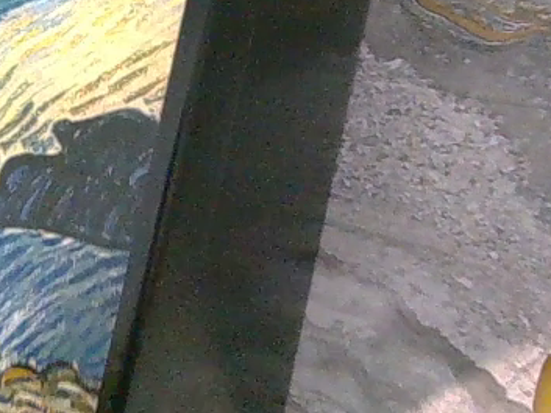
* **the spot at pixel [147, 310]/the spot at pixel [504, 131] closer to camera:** The spot at pixel [147, 310]
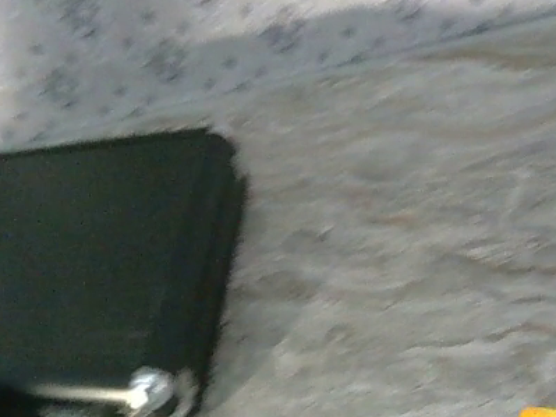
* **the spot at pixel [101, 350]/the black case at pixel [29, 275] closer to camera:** The spot at pixel [101, 350]
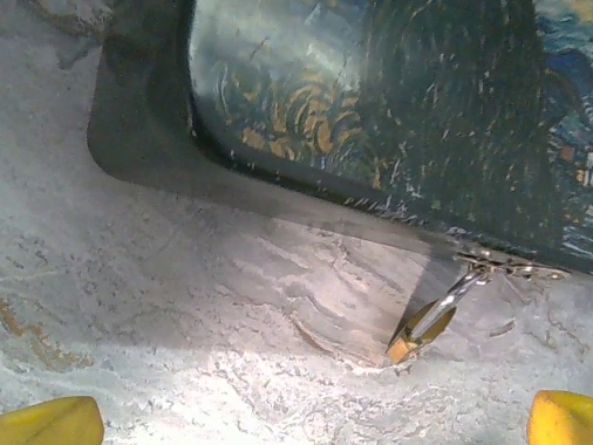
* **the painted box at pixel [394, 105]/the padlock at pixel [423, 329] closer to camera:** The painted box
